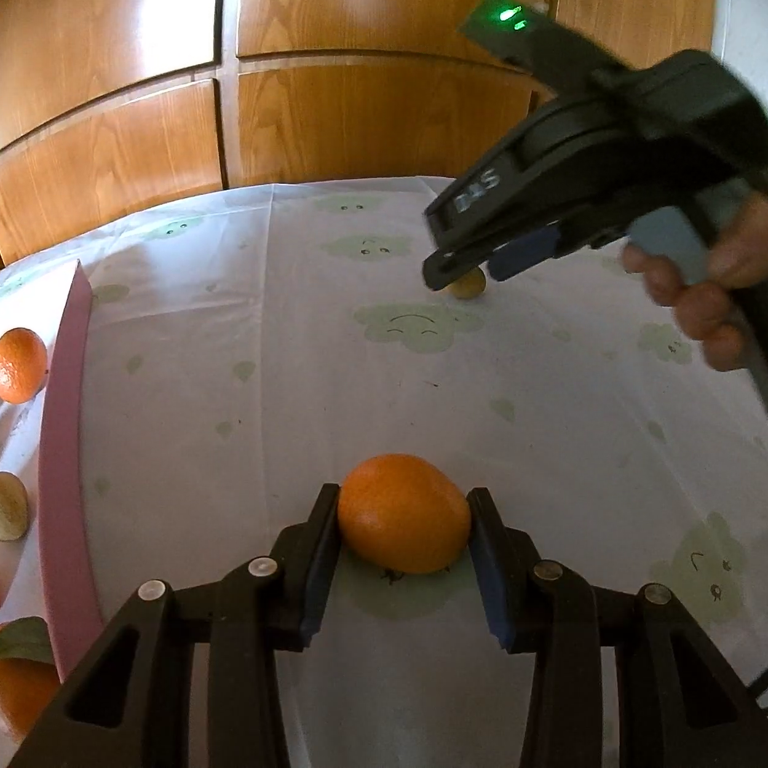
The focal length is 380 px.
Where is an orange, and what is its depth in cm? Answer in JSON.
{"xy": [404, 516], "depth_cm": 9.5}
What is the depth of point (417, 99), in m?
0.34
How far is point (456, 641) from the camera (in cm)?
9.4
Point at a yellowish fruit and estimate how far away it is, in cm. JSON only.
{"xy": [473, 283], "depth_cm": 21.4}
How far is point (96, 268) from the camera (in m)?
0.23
